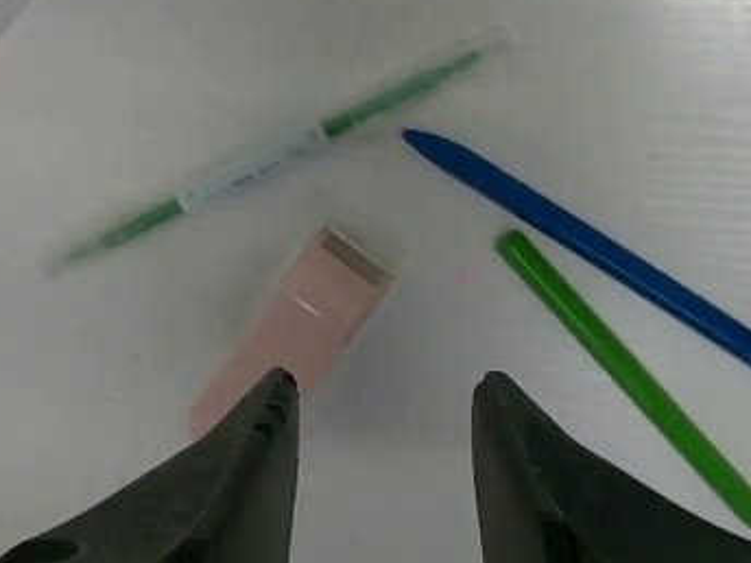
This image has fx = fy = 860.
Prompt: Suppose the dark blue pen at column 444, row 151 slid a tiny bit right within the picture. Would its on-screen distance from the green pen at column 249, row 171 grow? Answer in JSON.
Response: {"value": "yes"}

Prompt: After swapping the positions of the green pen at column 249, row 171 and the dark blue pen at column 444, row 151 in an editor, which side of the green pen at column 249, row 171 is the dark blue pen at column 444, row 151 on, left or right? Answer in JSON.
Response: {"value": "left"}

